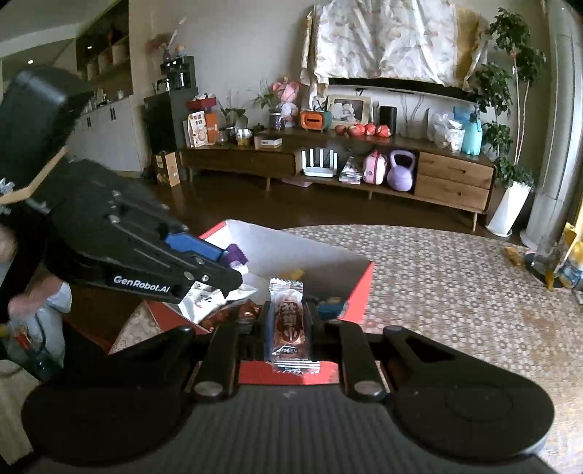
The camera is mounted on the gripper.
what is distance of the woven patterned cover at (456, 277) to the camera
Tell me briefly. 48 centimeters from the camera.
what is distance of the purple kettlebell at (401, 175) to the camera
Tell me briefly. 158 centimeters from the camera.
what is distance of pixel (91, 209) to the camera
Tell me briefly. 12 centimeters from the camera.
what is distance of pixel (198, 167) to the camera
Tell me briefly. 232 centimeters from the camera.
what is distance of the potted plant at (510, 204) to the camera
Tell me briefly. 128 centimeters from the camera.
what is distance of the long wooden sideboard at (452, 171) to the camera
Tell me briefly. 139 centimeters from the camera.
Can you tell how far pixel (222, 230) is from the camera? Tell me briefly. Roughly 49 centimeters.
